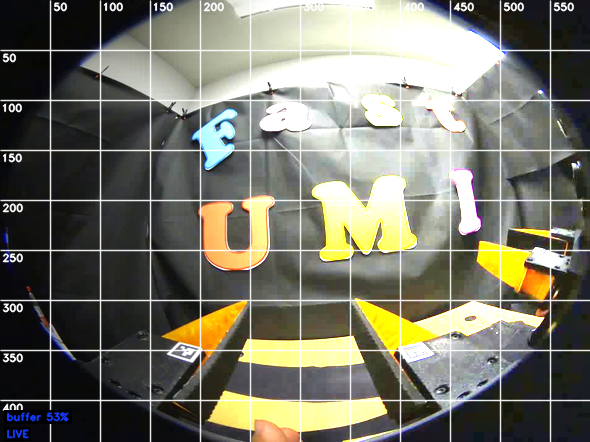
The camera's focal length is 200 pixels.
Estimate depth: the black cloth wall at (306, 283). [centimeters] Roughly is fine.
About 59 centimetres.

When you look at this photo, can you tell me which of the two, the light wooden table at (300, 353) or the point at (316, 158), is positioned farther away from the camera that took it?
The point at (316, 158).

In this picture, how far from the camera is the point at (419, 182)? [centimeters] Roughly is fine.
About 63 centimetres.

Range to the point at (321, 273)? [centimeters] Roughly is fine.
About 59 centimetres.

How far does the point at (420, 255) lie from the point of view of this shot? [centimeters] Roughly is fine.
About 57 centimetres.

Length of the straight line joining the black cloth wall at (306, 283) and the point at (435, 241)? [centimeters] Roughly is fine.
About 48 centimetres.

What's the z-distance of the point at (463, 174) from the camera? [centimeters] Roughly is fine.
About 59 centimetres.

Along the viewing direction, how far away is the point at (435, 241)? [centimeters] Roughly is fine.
About 57 centimetres.

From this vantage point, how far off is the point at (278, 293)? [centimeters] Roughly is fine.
About 59 centimetres.

